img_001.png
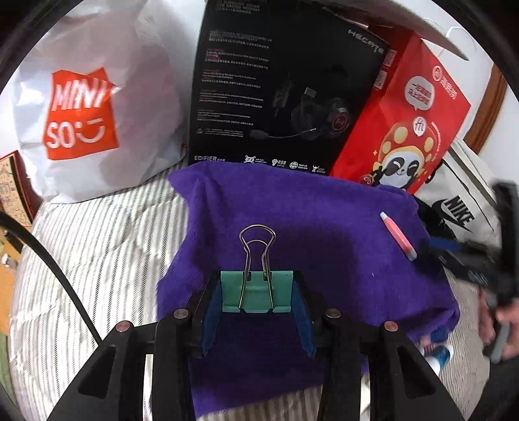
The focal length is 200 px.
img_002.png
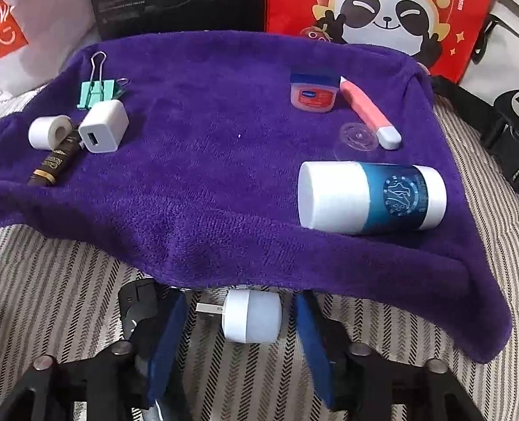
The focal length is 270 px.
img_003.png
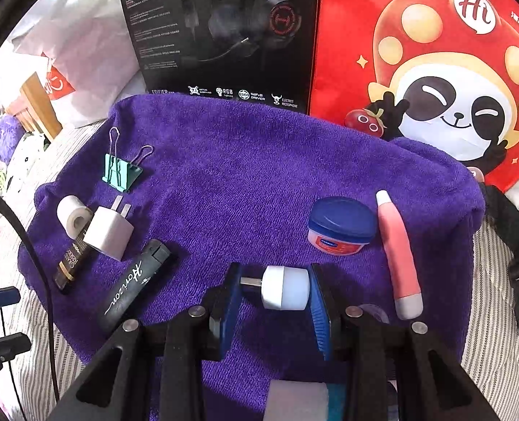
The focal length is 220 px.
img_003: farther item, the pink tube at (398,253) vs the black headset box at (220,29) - The black headset box
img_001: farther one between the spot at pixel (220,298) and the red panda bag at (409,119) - The red panda bag at (409,119)
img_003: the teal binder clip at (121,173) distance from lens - 16.2 centimetres
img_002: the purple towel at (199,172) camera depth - 15.9 centimetres
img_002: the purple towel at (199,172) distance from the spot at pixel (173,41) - 16.7 centimetres
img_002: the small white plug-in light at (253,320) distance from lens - 9.8 centimetres
